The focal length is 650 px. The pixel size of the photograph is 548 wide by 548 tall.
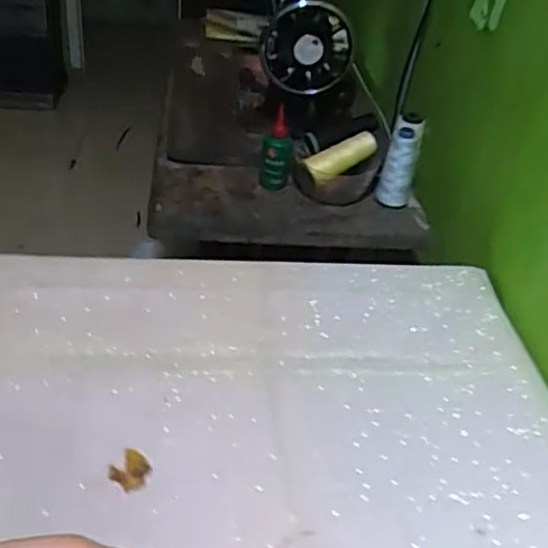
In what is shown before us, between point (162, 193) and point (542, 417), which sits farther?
point (162, 193)

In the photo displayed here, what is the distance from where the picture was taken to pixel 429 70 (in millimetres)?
950

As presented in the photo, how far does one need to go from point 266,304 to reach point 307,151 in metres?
0.282

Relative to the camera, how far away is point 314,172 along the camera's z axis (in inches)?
33.85

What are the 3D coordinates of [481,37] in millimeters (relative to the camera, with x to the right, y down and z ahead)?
(269, -307, 832)

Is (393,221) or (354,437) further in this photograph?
(393,221)

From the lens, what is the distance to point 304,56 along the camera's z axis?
34.58 inches

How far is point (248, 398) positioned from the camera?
2.043ft

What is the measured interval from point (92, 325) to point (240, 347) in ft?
0.513

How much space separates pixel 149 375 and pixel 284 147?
38.3 cm

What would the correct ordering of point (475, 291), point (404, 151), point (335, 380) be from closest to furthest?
point (335, 380)
point (475, 291)
point (404, 151)

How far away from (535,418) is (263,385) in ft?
0.871

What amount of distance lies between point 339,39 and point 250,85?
0.299 m

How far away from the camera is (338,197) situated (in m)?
0.886

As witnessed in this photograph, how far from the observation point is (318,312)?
70.9 centimetres

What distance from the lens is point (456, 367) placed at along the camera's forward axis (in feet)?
2.227

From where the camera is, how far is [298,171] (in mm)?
890

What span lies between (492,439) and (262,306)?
0.876ft

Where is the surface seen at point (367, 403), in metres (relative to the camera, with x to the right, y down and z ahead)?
(0.089, 0.124, 0.627)

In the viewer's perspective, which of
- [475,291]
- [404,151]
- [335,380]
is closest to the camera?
[335,380]

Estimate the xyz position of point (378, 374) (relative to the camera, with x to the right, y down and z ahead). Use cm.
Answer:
(10.6, 10.1, 66.3)

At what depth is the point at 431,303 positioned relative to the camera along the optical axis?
2.422ft

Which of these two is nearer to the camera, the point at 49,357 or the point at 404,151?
the point at 49,357
